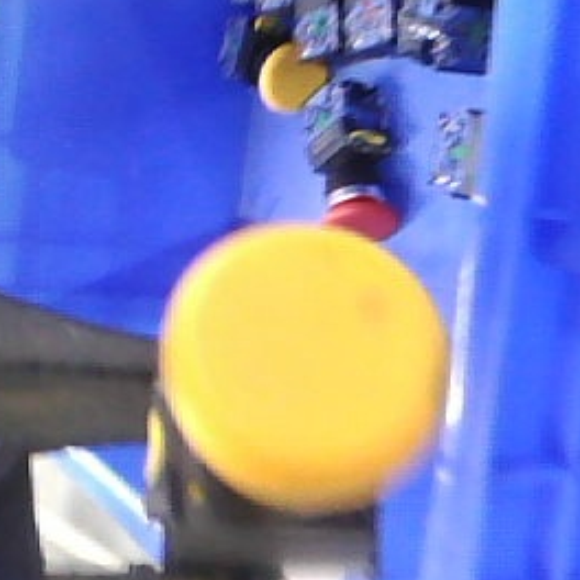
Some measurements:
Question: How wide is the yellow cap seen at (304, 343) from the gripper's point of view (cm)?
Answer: Roughly 3.9 centimetres

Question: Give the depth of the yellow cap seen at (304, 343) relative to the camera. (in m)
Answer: Roughly 0.145 metres

